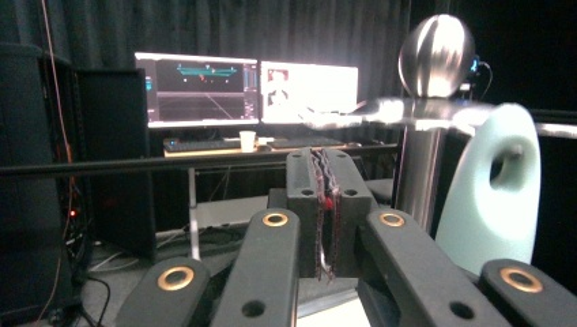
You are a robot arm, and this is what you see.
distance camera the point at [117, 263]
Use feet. 6 ft
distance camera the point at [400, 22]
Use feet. 8 ft
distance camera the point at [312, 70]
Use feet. 5 ft
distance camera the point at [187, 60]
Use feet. 5 ft
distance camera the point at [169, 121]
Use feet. 5 ft
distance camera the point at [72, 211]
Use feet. 5 ft
